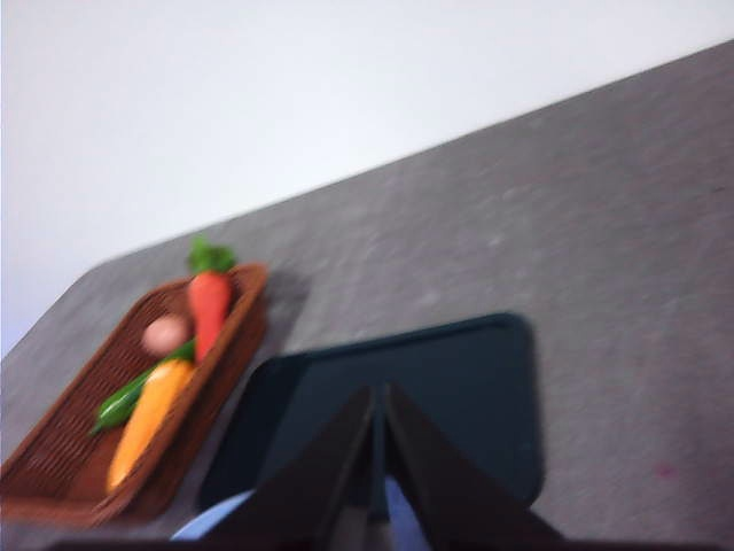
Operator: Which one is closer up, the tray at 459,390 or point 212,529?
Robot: point 212,529
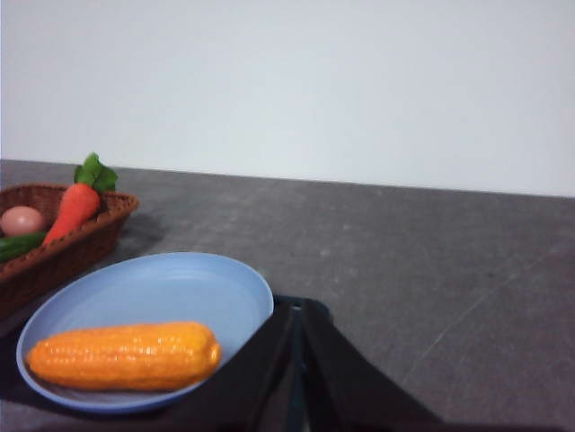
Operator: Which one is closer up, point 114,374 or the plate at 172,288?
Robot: point 114,374
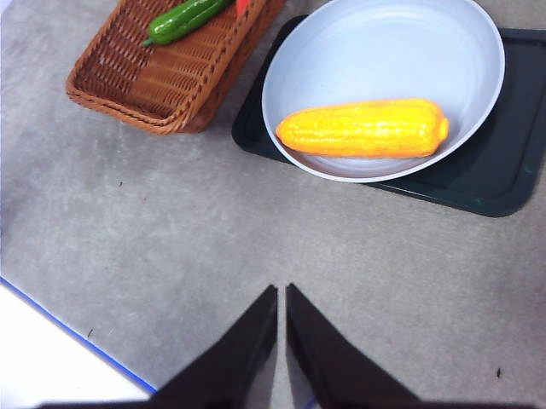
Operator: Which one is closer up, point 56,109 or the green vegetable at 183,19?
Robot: the green vegetable at 183,19
